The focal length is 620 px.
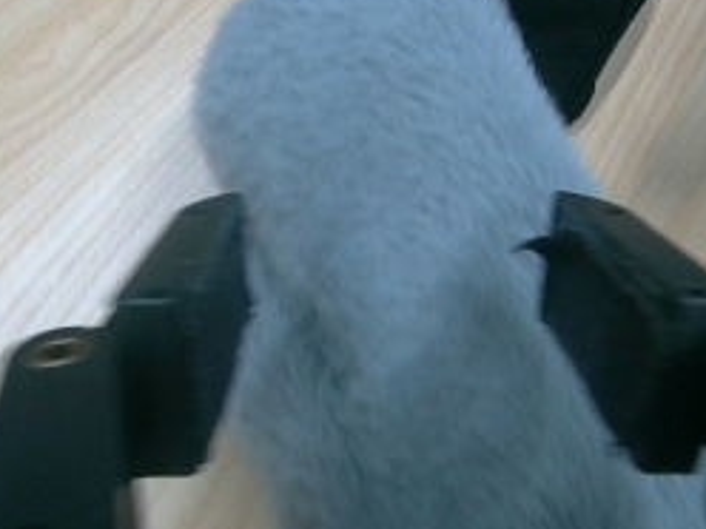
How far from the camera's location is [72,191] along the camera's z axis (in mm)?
186

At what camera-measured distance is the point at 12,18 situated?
8.21 inches

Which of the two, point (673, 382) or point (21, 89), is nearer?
point (673, 382)

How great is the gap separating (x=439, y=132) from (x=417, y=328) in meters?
0.049

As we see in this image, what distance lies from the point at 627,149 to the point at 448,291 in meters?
0.111

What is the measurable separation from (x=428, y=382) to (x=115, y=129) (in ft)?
0.423

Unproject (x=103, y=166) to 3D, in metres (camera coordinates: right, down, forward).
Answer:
(-0.077, -0.030, 0.190)

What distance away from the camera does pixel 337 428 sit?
0.462 ft

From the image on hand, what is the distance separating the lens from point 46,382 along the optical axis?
6.8cm

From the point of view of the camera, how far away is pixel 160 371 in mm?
77

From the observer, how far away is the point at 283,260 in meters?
0.153

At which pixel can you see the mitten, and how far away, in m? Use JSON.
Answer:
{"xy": [394, 268], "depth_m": 0.146}

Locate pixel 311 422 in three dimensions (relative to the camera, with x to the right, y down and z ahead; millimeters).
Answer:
(-10, 37, 144)

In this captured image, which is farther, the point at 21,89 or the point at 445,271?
the point at 21,89

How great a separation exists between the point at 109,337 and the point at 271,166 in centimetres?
9.1

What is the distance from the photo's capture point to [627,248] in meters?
0.087

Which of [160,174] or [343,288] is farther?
[160,174]

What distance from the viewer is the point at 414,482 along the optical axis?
5.23 inches
